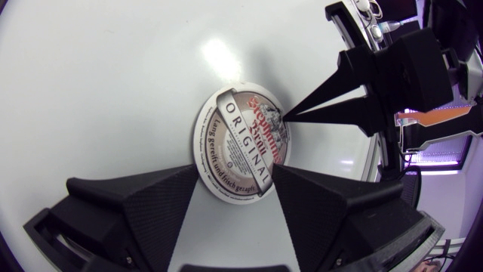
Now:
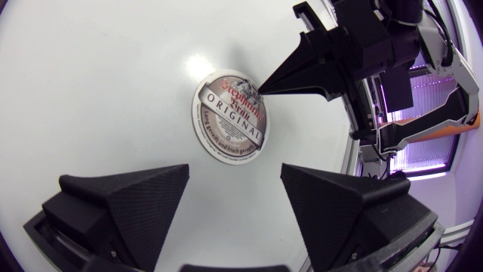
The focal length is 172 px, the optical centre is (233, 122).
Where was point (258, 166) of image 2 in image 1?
hidden
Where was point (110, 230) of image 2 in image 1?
on the gripper
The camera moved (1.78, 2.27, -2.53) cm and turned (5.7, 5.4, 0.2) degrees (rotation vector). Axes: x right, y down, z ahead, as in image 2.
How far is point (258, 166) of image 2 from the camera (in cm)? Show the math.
Match in image 1: hidden, so can't triangulate
Depth by eye ≈ 18.9 cm
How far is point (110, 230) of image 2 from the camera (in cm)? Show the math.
Match in image 1: it moves with the camera, so can't triangulate
Depth by eye ≈ 3.5 cm
